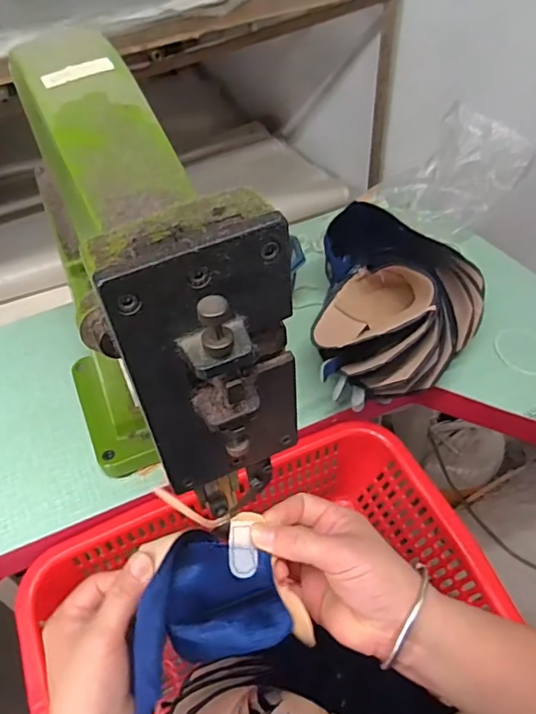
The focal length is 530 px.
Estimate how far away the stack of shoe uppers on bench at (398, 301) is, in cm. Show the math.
Edges: (364, 201), (364, 402)
Actual size ~ 23.2 cm
Size in the image = 402 - 201 = 201 px
Depth = focal length * actual size / size in the image = 530 * 23.2 / 201 = 61.2 cm
